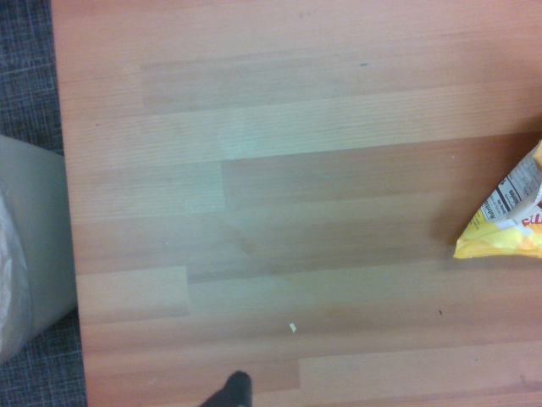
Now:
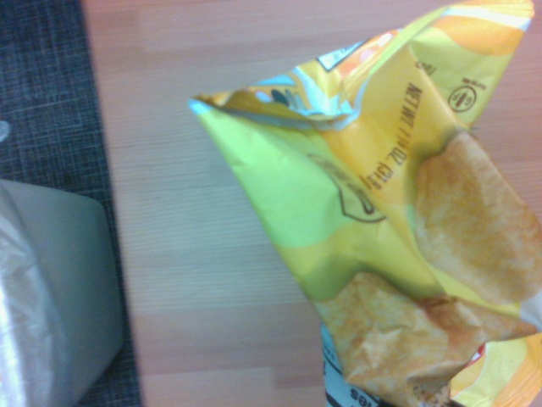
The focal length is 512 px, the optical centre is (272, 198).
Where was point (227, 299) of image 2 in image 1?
[152, 211]
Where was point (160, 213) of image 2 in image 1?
[97, 139]
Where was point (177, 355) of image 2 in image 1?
[111, 255]
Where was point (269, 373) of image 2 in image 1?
[186, 270]
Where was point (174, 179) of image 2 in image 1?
[109, 111]
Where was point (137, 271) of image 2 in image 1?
[78, 187]
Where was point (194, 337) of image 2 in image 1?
[125, 241]
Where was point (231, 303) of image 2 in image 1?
[156, 215]
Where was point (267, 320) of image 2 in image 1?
[185, 228]
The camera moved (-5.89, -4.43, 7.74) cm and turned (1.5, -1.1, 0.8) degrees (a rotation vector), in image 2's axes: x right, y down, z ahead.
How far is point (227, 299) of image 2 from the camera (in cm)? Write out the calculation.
Same point in image 1: (152, 211)
Lens distortion: small
With the camera's turn undone = (152, 211) rotated by (-1.5, 1.1, -0.8) degrees = (162, 226)
Shift in y = 226 − 299 = -73 px
Pixels from centre = 226 − 198 = 28 px
Depth = (focal length × move down − pixels from centre × move ahead) ÷ shift = (512 × (-4.43) − 28 × 7.74) ÷ (-73) = (-2268.16 − 216.72) ÷ (-73) = -2484.88 ÷ (-73) = 34.0 cm
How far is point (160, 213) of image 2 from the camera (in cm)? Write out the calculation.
Same point in image 1: (97, 139)
Lens distortion: small
With the camera's turn undone = (97, 139) rotated by (-1.5, 1.1, -0.8) degrees = (108, 155)
Shift in y = 155 − 213 = -58 px
Pixels from centre = 155 − 198 = -43 px
Depth = (focal length × move down − pixels from centre × move ahead) ÷ shift = (512 × (-4.43) − (-43) × 7.74) ÷ (-58) = (-2268.16 − (-332.82)) ÷ (-58) = -1935.34 ÷ (-58) = 33.4 cm
